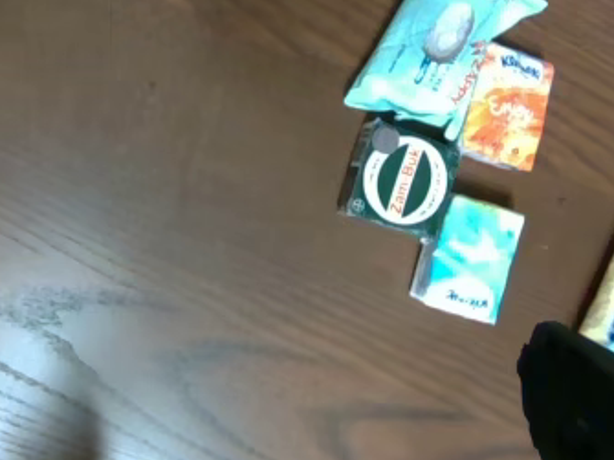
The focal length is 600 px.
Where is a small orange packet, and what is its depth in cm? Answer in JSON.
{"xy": [512, 90], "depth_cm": 38.0}
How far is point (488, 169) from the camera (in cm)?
41.2
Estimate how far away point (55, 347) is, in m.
0.38
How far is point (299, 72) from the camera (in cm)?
39.6
